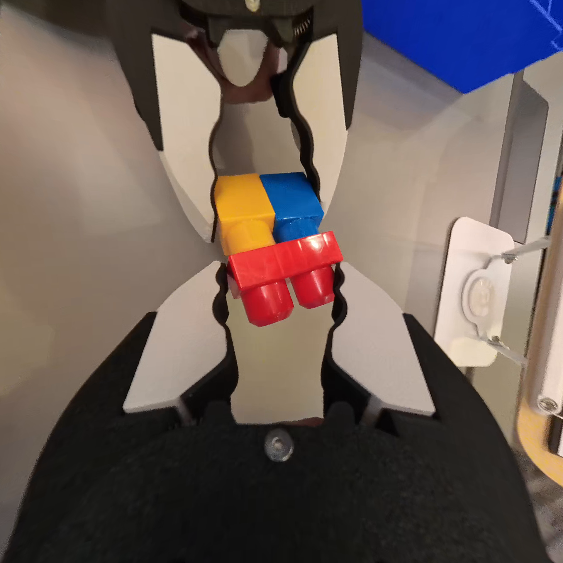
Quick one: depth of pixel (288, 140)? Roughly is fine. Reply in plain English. As far as I can tell, pixel (288, 140) is 24 centimeters from the camera.
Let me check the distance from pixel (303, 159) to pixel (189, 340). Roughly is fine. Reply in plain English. Pixel (189, 340) lies at a distance from pixel (303, 159) of about 13 centimeters.
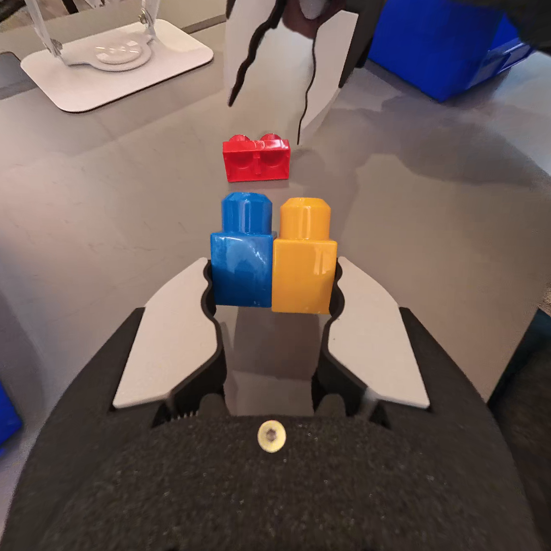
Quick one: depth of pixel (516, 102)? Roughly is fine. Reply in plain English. As far as I can tell, pixel (516, 102) is 32 centimeters from the camera.
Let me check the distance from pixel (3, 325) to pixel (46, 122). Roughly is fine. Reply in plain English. Pixel (46, 122) lies at a distance from pixel (3, 325) of about 25 centimeters.
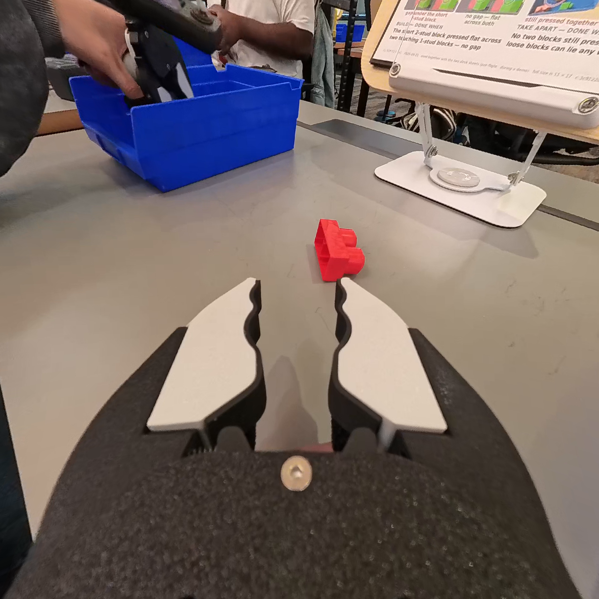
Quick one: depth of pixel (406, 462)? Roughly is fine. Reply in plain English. As far as I can tell, pixel (406, 462) is 5 centimeters from the camera.
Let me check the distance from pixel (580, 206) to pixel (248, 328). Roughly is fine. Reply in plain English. Pixel (248, 328) lies at a distance from pixel (580, 206) of about 53 centimeters.
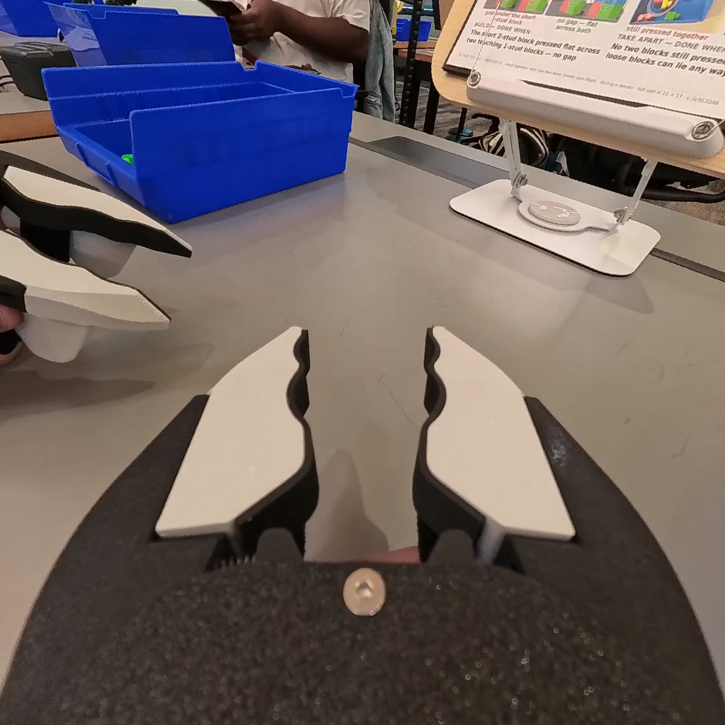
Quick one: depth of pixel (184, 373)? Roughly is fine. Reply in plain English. As far as I can tell, pixel (184, 373) is 23 centimeters from the camera.
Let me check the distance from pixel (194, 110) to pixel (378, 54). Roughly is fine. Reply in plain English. Pixel (378, 54) lies at a distance from pixel (194, 110) of about 120 centimeters.
